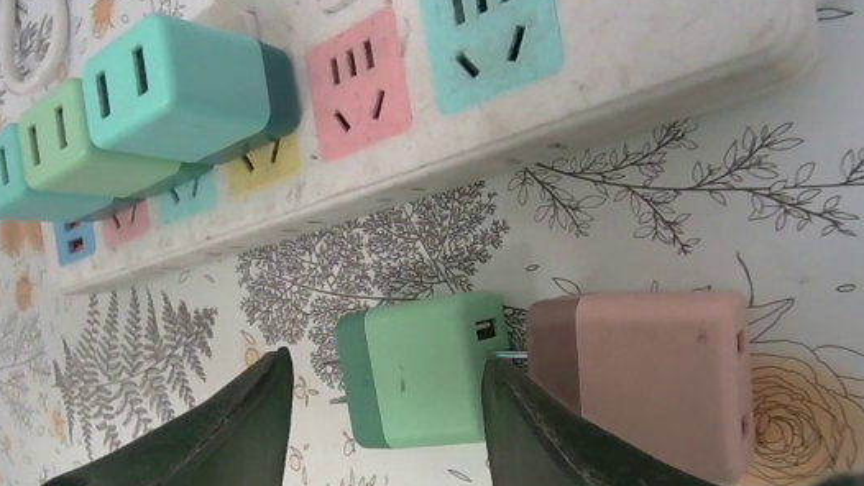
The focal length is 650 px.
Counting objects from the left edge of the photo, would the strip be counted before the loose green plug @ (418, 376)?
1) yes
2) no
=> 2) no
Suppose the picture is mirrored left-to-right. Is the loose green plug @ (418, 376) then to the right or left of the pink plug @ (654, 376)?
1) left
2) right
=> 2) right
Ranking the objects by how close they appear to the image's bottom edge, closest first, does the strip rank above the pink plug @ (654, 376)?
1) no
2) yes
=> 1) no
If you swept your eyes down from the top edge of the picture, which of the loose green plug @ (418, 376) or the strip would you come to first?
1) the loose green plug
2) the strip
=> 2) the strip
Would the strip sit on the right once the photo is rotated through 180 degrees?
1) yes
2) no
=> 2) no
